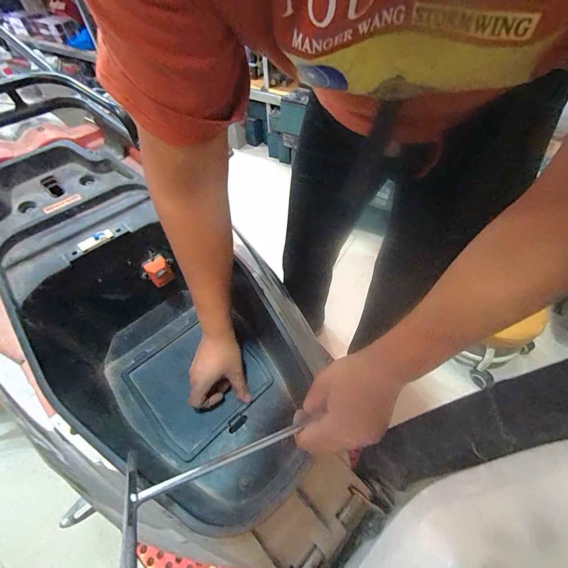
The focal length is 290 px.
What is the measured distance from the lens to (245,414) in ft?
1.529

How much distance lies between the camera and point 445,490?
220 mm

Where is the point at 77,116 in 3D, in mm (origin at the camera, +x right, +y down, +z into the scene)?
(-369, -299, 521)

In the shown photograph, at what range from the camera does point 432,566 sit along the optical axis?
8.14 inches

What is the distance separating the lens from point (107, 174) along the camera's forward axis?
1.544 ft

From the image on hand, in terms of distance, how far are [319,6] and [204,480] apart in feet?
1.707

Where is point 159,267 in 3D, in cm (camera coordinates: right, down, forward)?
(-20.3, -2.7, 47.5)

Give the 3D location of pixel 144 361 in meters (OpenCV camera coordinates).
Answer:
(-0.243, 0.136, 0.509)

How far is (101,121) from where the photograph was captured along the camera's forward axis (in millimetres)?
509

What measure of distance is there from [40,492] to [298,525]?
39.25 inches

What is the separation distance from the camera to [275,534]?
0.271 m

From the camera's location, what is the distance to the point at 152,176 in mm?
287

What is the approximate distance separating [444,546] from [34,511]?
109.4 cm

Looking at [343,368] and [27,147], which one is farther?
[27,147]

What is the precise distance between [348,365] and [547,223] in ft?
0.666

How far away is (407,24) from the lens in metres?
0.185

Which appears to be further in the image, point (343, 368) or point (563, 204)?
point (343, 368)

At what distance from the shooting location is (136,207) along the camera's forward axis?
1.457 ft

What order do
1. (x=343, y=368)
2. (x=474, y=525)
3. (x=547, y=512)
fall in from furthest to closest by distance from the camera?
(x=343, y=368) > (x=474, y=525) > (x=547, y=512)

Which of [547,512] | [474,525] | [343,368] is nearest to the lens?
[547,512]

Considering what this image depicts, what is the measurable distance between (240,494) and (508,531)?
0.329 meters

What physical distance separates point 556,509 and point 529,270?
0.158 meters

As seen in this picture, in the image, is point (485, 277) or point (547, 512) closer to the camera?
point (547, 512)
